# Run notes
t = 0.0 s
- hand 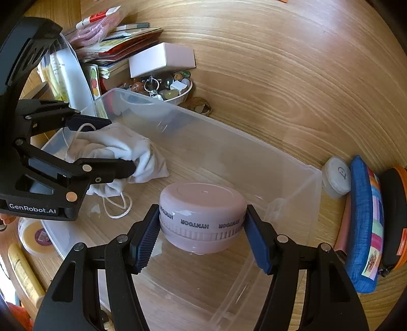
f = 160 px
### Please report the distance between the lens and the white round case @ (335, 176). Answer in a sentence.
It's 17 centimetres away.

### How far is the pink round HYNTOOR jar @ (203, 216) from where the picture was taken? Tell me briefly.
8 centimetres from the camera.

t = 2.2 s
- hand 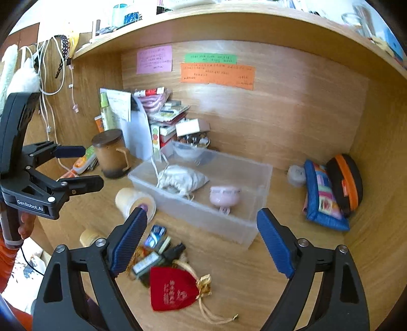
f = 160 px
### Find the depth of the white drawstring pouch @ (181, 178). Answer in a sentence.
It's about 32 centimetres away.

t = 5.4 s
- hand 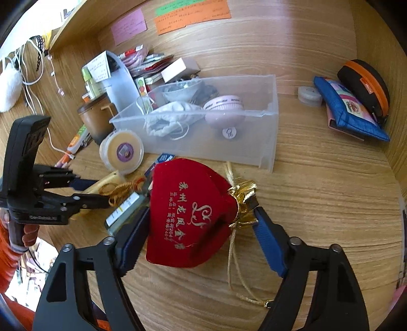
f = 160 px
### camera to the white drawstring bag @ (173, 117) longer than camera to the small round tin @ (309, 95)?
No

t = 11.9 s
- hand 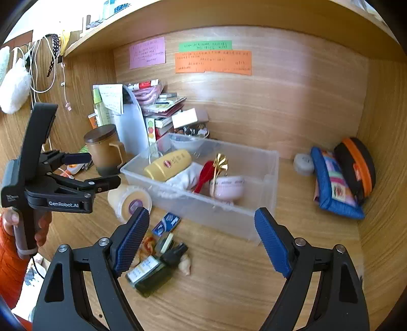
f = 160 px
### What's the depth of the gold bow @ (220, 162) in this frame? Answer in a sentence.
It's about 26 centimetres away.

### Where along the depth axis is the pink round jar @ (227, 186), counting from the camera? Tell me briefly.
Roughly 24 centimetres.

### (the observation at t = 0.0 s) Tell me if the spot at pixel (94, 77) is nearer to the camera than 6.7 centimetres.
No

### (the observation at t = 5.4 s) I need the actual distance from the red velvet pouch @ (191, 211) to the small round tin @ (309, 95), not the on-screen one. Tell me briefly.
Somewhere around 35 centimetres.

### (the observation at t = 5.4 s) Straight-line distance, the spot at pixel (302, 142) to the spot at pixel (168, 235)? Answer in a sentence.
It's about 21 centimetres.

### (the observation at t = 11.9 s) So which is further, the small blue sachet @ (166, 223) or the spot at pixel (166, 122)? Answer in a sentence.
The spot at pixel (166, 122) is further away.

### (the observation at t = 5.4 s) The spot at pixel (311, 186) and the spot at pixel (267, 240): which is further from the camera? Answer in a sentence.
The spot at pixel (311, 186) lies farther out.

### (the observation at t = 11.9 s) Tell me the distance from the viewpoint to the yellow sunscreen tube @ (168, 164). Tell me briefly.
Maybe 30 centimetres.

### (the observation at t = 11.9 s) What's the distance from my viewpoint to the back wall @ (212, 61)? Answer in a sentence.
That's 33 centimetres.

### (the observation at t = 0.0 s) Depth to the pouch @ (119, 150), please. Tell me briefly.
About 12 centimetres from the camera.

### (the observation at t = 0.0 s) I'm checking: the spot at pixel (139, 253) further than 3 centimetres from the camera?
Yes

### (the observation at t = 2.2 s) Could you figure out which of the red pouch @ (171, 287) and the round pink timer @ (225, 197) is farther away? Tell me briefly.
Probably the round pink timer.

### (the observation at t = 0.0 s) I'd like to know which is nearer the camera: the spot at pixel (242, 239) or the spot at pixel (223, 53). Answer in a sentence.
The spot at pixel (242, 239) is closest.

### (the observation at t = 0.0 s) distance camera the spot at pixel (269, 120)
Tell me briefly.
Around 22 centimetres.

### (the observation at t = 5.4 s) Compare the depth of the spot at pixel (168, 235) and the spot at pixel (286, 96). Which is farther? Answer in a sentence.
The spot at pixel (286, 96) is more distant.

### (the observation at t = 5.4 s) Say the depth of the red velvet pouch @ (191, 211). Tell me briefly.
Looks like 10 centimetres.

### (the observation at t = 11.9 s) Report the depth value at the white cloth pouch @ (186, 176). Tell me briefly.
Estimated at 29 centimetres.

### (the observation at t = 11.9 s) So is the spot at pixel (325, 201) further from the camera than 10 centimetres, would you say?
Yes

